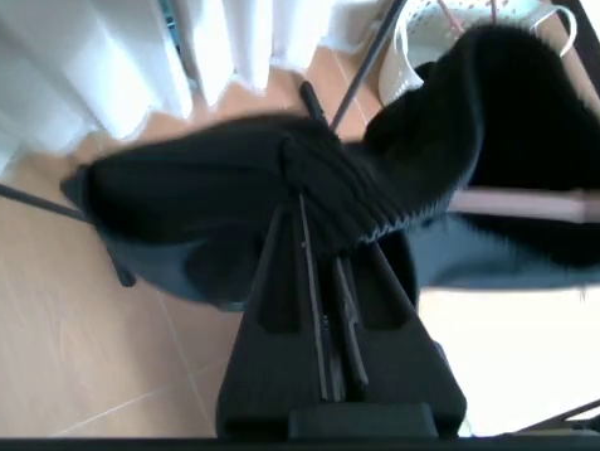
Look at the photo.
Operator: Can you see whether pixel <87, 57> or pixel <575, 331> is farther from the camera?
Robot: Pixel <575, 331>.
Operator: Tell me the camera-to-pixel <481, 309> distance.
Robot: Approx. 4.3 feet.
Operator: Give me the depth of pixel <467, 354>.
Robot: Approx. 4.2 feet.
